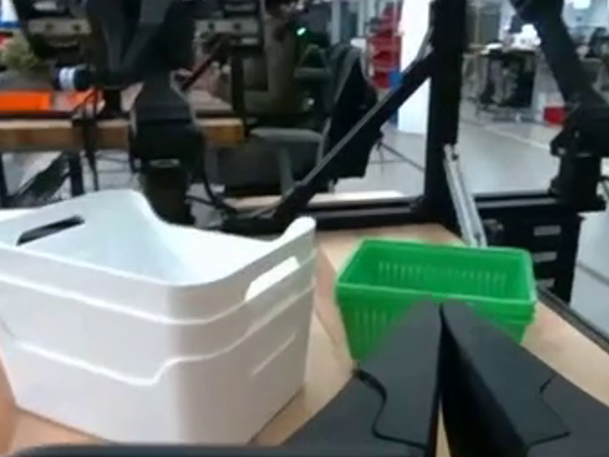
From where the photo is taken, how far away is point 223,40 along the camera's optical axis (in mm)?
474

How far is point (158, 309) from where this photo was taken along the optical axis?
13.18 inches

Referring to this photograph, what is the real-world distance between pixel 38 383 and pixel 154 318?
13.4 centimetres

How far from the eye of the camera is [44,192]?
191.5 cm

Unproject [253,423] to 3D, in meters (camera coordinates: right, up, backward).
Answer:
(-0.032, -0.129, -0.395)

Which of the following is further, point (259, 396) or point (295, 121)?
point (295, 121)

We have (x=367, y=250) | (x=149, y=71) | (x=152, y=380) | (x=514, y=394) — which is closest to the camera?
(x=514, y=394)

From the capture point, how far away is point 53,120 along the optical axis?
177.9 centimetres

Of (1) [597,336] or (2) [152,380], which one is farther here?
(1) [597,336]

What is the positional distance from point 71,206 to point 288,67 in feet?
4.656

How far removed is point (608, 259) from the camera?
3.016 meters

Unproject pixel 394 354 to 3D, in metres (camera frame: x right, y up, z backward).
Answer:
(0.012, -0.017, -0.079)

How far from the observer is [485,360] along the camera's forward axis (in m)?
0.076

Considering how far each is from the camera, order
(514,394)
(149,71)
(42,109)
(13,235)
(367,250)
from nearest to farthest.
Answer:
(514,394) → (13,235) → (149,71) → (367,250) → (42,109)

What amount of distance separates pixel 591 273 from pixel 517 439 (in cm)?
314.5

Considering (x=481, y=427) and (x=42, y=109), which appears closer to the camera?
(x=481, y=427)

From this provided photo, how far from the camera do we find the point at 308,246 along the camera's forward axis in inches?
16.16

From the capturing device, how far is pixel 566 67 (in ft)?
2.772

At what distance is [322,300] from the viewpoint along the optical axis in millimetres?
601

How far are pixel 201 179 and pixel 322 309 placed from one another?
11.59 inches

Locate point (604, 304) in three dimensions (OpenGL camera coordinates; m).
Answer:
(1.375, -0.351, -2.519)

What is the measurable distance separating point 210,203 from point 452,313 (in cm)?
72.2

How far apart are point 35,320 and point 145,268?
0.147 m
